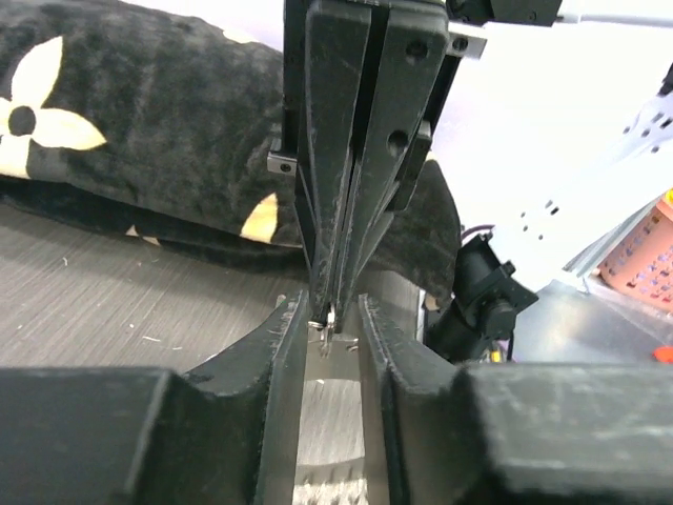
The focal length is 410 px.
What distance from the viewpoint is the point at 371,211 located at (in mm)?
164

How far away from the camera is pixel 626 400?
0.033 meters

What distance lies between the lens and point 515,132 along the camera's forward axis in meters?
0.646

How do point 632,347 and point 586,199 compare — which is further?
point 632,347

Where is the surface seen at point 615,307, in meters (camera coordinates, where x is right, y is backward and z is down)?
(0.477, -0.698, 0.091)

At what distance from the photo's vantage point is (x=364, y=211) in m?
0.164

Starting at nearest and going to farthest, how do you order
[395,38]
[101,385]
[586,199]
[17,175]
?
[101,385] < [395,38] < [586,199] < [17,175]

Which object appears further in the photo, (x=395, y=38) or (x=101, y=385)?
(x=395, y=38)

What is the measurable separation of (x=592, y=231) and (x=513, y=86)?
33.7cm

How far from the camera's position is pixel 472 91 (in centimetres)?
62.3

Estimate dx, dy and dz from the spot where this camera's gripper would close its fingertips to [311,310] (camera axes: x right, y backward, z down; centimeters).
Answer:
(-0.8, -1.9, 0.6)

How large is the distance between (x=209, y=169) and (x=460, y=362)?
36.3 cm

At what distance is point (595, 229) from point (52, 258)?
1.763ft

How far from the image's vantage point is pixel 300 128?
18.7 cm

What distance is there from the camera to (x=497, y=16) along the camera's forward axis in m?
0.205

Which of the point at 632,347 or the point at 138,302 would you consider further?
the point at 632,347

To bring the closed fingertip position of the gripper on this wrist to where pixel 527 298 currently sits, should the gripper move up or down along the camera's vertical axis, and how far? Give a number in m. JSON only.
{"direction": "down", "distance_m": 0.027}

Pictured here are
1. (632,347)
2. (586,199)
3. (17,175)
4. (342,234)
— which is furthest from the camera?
(632,347)

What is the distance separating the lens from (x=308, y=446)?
366mm

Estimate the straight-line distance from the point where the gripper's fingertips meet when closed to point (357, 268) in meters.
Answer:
0.023

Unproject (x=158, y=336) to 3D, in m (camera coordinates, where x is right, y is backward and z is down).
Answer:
(-0.175, -0.403, 0.080)

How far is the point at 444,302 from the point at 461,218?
1.247 feet

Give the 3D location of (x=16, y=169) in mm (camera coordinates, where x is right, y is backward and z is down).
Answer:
(-300, -382, -79)

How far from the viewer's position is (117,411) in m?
0.040

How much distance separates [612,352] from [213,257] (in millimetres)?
581

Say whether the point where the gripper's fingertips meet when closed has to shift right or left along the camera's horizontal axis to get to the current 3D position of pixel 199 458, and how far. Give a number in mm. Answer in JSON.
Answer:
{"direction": "left", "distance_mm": 16}

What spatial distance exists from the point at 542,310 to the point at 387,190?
1.843 feet
